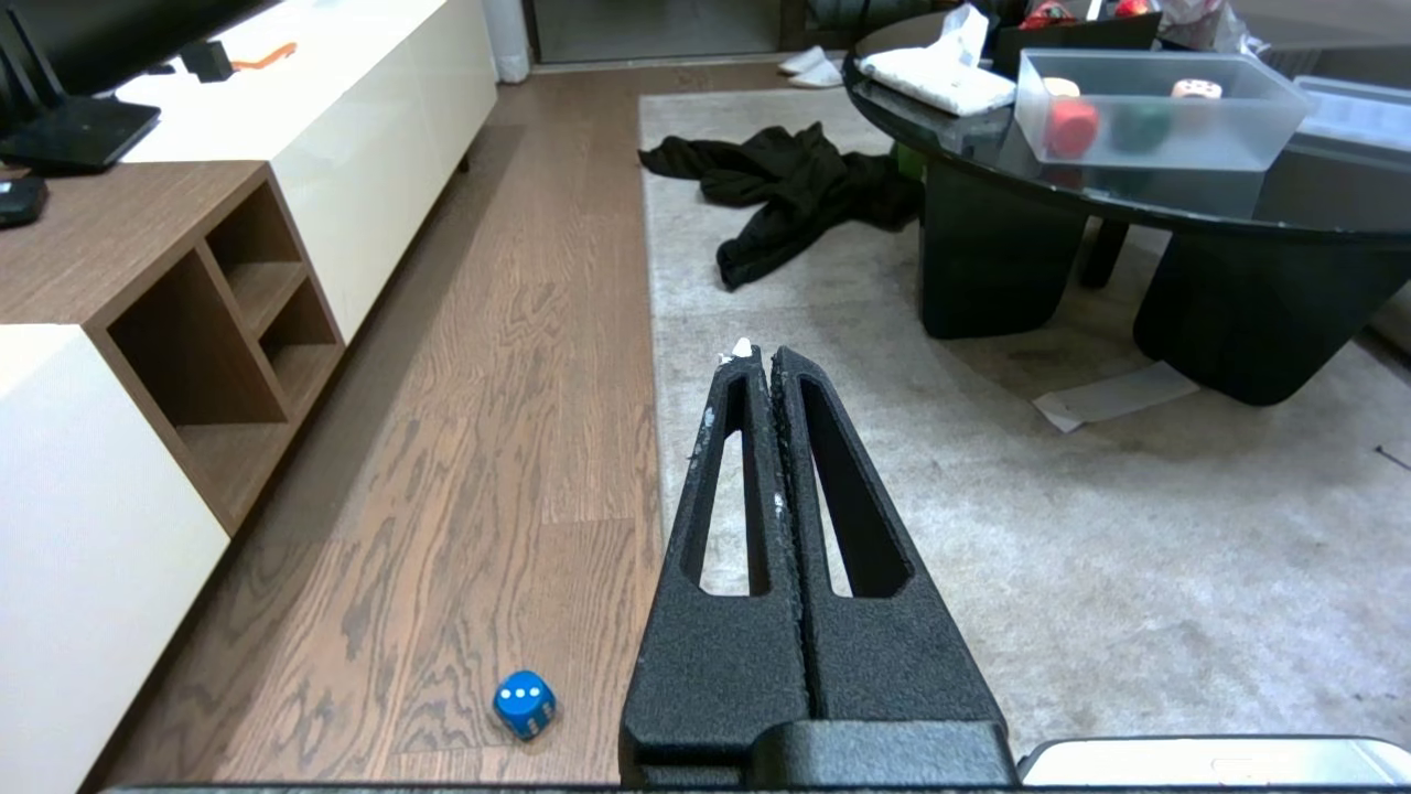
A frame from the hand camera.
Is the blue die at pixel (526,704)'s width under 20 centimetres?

yes

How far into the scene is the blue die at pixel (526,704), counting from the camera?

Around 72.0 centimetres.

